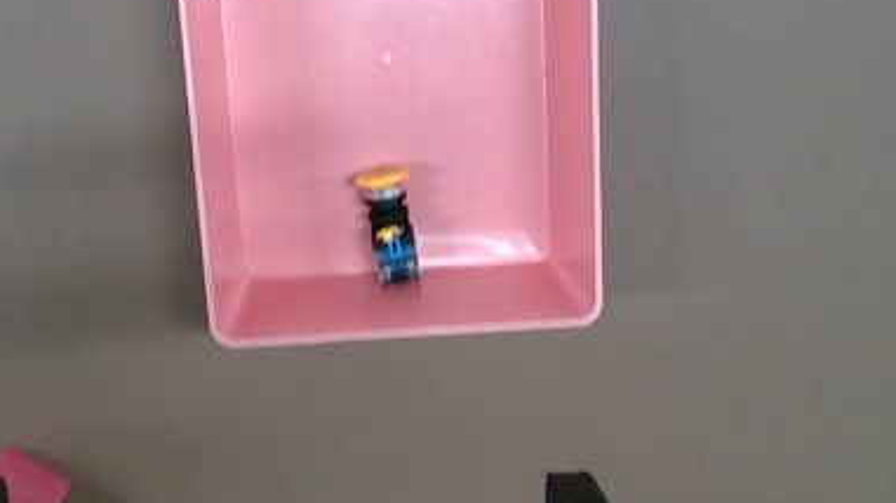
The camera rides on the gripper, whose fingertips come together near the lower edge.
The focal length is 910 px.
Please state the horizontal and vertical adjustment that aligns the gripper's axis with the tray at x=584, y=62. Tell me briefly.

Shift 16.2 cm to the right and 7.1 cm up.

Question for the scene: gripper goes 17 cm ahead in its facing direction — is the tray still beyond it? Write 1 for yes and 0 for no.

1

